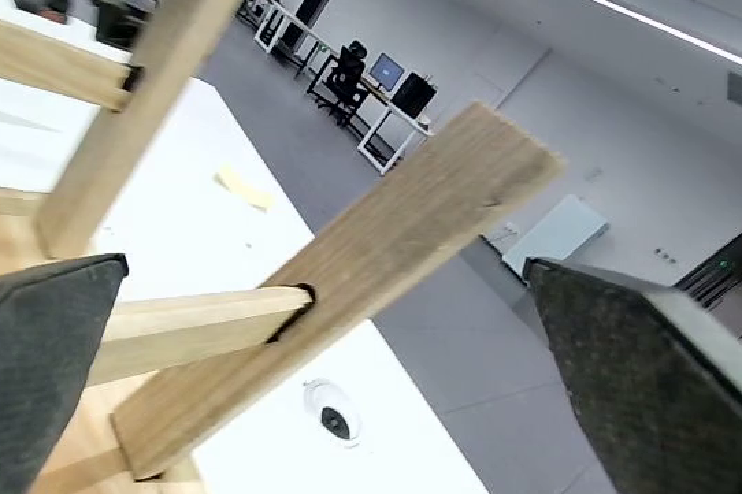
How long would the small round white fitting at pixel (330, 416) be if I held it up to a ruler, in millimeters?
59
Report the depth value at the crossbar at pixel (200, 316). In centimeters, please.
13.9
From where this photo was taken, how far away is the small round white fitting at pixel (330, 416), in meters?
0.319
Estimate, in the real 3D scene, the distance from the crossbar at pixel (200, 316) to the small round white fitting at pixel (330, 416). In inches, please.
8.5
